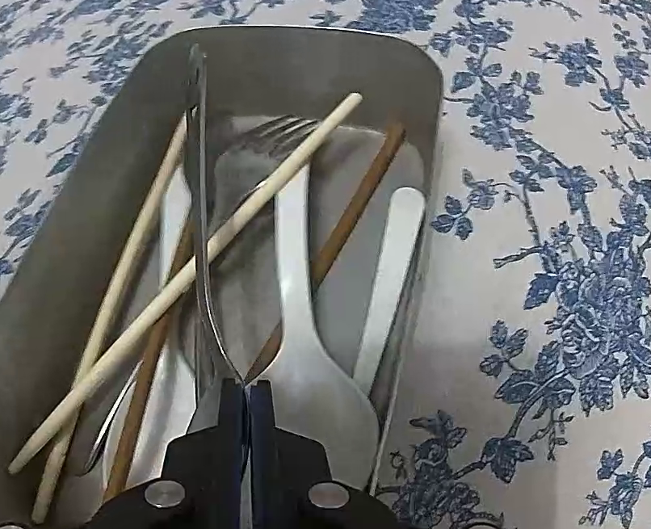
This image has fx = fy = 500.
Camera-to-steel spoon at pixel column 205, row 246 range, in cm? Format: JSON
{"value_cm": 18.2}
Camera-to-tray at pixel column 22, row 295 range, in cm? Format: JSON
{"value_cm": 14.0}
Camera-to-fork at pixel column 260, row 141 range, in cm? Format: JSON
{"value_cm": 22.3}
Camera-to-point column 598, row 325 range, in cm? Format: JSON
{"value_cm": 17.3}
